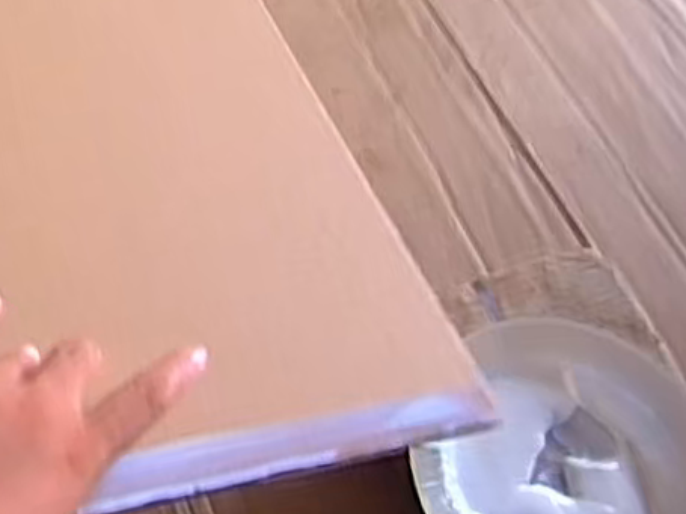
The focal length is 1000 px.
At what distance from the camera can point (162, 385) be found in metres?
0.415

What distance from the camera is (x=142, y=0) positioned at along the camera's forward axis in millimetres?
660

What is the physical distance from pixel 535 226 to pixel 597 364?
193 millimetres

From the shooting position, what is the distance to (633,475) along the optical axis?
31.33 inches

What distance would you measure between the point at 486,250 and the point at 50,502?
0.643 m

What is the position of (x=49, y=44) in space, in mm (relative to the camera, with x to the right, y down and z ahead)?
(-194, -140, 628)

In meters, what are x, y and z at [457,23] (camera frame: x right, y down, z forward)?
(0.113, -0.249, 1.088)

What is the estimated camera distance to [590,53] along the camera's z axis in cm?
108.7

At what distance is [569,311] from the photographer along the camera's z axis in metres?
0.846

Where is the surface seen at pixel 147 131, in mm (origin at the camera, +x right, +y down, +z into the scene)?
(-119, -75, 589)

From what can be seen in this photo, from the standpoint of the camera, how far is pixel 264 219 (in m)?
0.553

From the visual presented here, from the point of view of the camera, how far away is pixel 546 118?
1045 millimetres

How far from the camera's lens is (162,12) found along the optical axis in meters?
0.649

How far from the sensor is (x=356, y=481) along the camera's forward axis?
0.791 metres

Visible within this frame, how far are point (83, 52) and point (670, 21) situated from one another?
715 millimetres

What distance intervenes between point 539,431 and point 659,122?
0.394 meters
